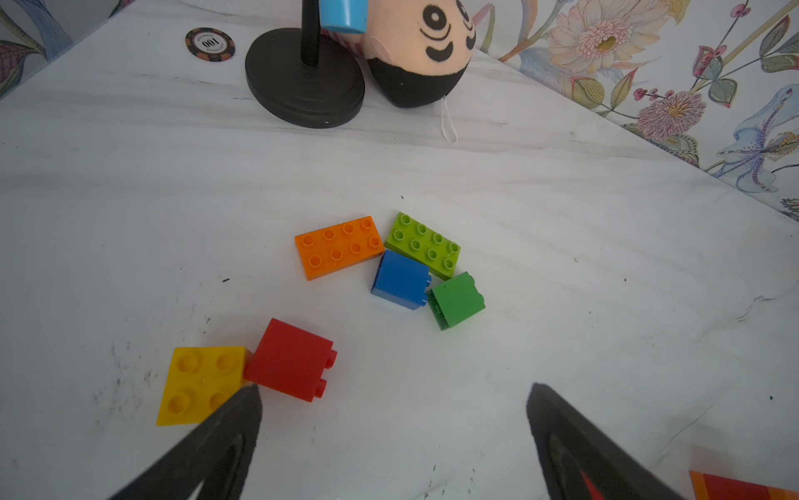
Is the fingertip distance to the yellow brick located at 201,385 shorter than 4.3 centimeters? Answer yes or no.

no

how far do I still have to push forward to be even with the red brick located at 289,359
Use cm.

5.0 centimeters.

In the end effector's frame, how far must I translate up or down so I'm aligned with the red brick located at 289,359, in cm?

The up/down move of the end effector in its own frame that lines it up with the red brick located at 289,359 is 3.6 centimeters down.

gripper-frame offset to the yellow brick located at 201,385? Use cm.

You'd move 9.3 centimeters left, 2.9 centimeters down and 2.8 centimeters forward.

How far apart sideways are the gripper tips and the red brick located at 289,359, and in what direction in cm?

Maybe 5.9 centimeters left.

